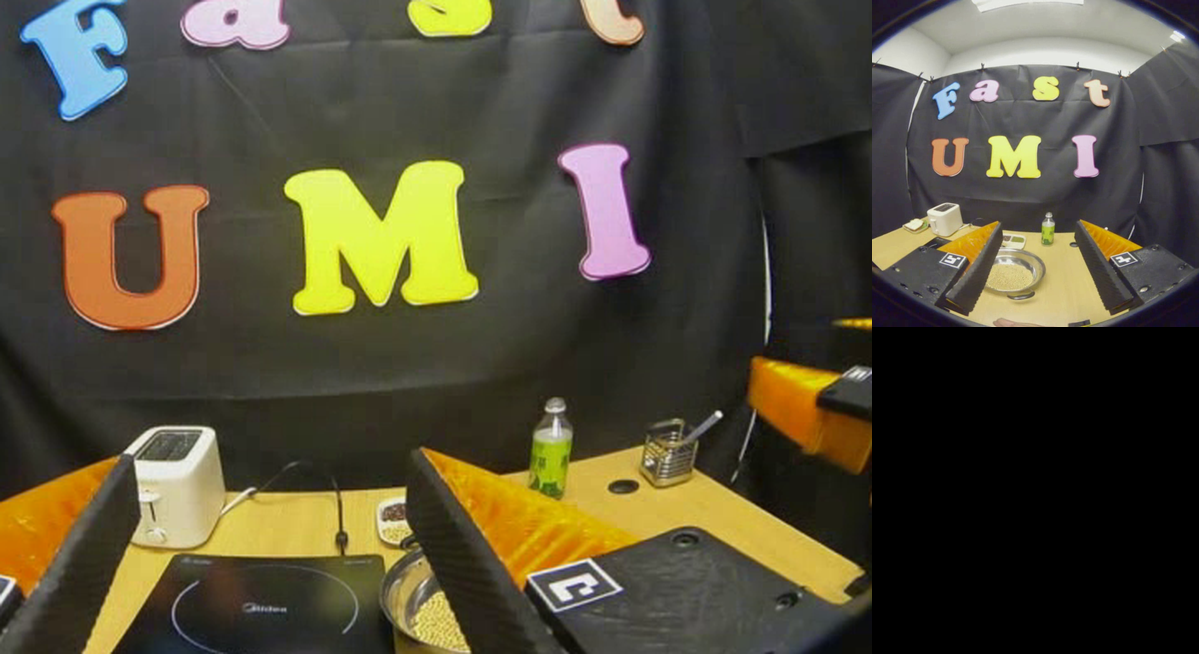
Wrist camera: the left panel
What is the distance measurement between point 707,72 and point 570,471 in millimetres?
990

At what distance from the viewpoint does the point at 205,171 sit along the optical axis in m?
0.833

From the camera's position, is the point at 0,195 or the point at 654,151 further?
the point at 654,151

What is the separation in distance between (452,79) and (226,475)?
96.5 cm

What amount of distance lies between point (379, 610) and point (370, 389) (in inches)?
20.70

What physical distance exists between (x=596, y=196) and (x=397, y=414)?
59.8cm

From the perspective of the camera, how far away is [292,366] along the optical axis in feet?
3.031

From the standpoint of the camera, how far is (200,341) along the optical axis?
874 mm

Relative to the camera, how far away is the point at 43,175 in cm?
73.8

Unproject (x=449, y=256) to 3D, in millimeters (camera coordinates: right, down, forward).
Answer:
(26, -145, 964)

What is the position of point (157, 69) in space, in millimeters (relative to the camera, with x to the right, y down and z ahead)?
(-501, -545, 774)

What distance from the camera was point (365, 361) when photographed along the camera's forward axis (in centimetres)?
95.3

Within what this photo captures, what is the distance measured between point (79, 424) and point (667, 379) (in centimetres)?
113.4

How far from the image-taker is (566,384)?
3.301 feet

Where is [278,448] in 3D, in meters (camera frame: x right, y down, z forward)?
(-0.275, 0.262, 0.933)

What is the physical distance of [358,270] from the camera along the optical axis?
93.2 cm

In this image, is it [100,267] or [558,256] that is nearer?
[100,267]

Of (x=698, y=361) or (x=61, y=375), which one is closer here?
(x=61, y=375)

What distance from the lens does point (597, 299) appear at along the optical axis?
3.274 ft

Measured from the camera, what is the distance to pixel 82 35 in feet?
2.317

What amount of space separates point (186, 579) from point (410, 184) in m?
0.802
